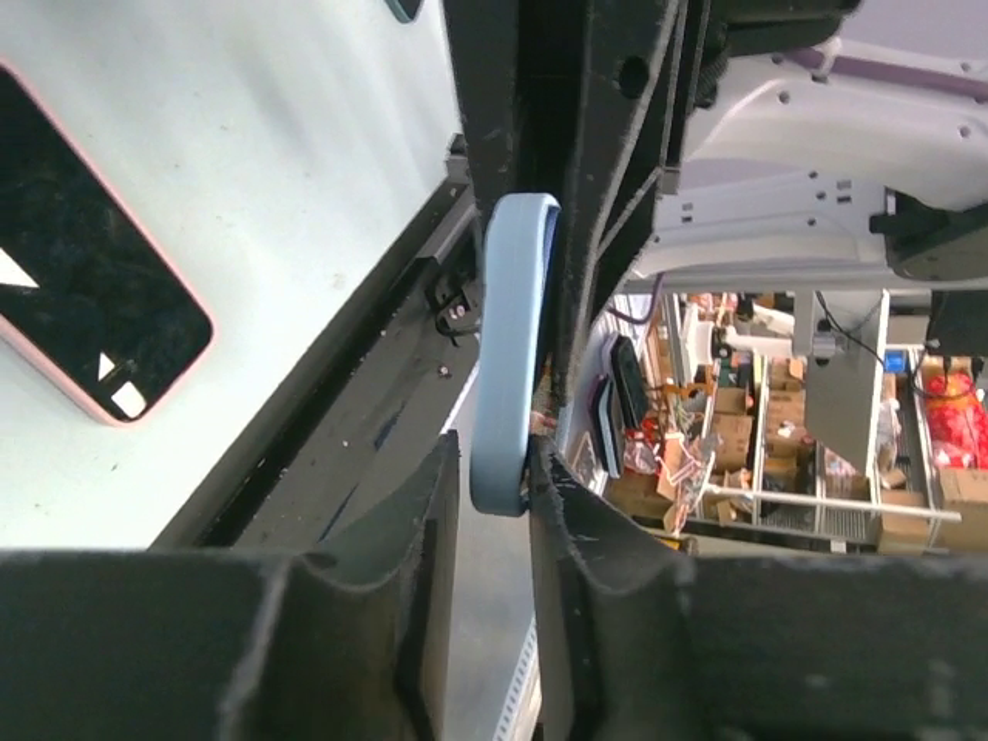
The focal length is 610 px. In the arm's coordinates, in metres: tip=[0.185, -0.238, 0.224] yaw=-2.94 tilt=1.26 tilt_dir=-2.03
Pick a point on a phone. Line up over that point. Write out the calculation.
Phone: pixel (98, 309)
Where the gripper would land: (33, 411)
Offset right in the picture ≈ 0.021 m
Offset up in the picture ≈ 0.044 m
Picture right, in the arm's axes = (cos(yaw), sin(yaw)) = (cos(-2.94), sin(-2.94)) = (-0.980, -0.200)
Picture up, in the arm's axes = (-sin(yaw), cos(yaw)) = (0.200, -0.980)
Move = offset right × picture right + offset up × picture up = 0.021 × (-0.980, -0.200) + 0.044 × (0.200, -0.980) = (-0.012, -0.047) m
Target = tip + move = (0.185, -0.238) + (-0.012, -0.047) = (0.173, -0.285) m
Distance to move = √((-0.012)² + (-0.047)²) = 0.049 m
Lined up before moving (within 0.02 m)? 0.049 ≥ 0.02, so no
